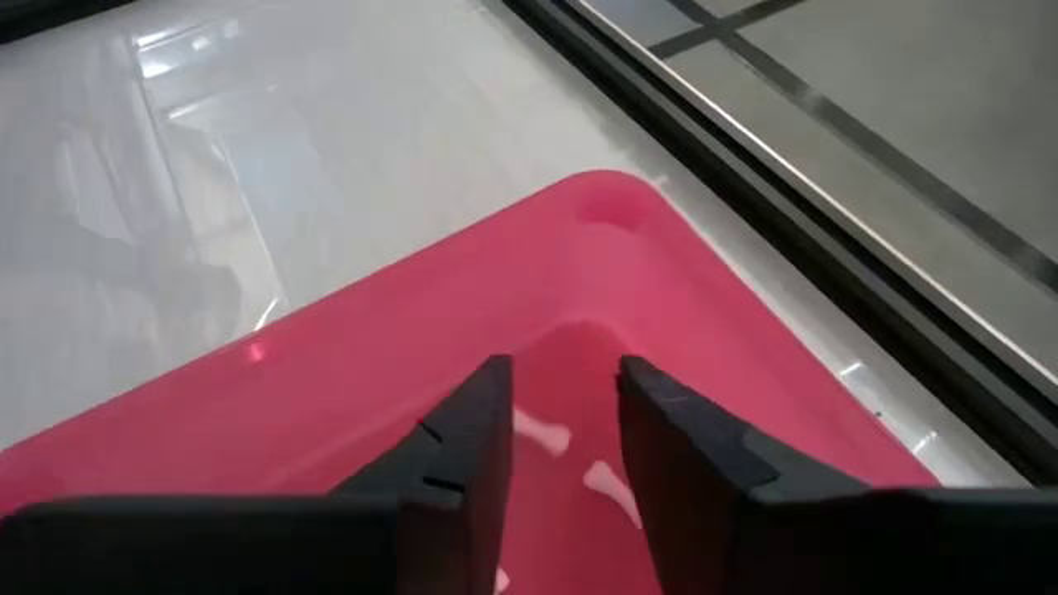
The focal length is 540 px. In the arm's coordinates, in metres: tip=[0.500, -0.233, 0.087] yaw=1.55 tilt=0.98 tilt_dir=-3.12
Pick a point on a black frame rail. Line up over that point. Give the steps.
Black frame rail: at (1000, 399)
Going straight down, the gripper lands at: (575, 490)
Error right in the picture ≈ 0.135 m
Error up in the picture ≈ 0.023 m
Picture right, in the arm's axes = (cos(yaw), sin(yaw)) = (cos(1.55), sin(1.55)) = (0.021, 1.000)
Picture up, in the arm's axes = (-sin(yaw), cos(yaw)) = (-1.000, 0.021)
Move = error right × picture right + error up × picture up = 0.135 × (0.021, 1.000) + 0.023 × (-1.000, 0.021) = (-0.020, 0.135) m
New position = tip + move = (0.500, -0.233) + (-0.020, 0.135) = (0.480, -0.098) m
Distance to move = √((-0.020)² + 0.135²) = 0.136 m
Already lined up (within 0.02 m)? 0.136 ≥ 0.02, so no
